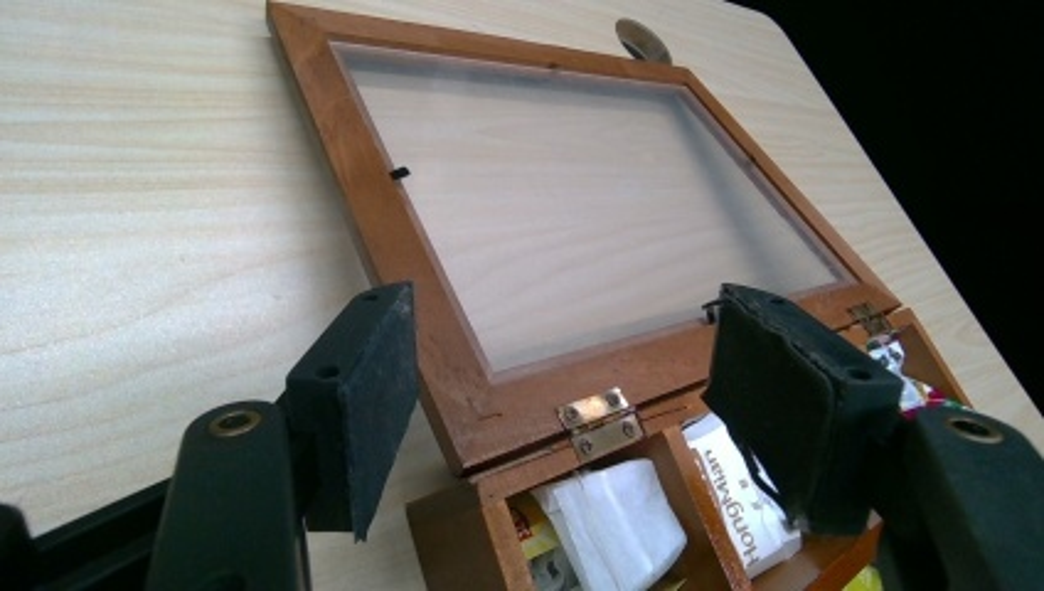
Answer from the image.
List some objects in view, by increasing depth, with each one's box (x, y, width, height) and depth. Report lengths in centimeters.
- white tissue packet: [532, 458, 155, 133]; 14.0 cm
- yellow packet: [507, 492, 52, 67]; 14.0 cm
- white tissue packet: [685, 414, 115, 165]; 17.6 cm
- wooden box: [268, 2, 697, 587]; 24.9 cm
- round metal object: [616, 20, 56, 44]; 37.2 cm

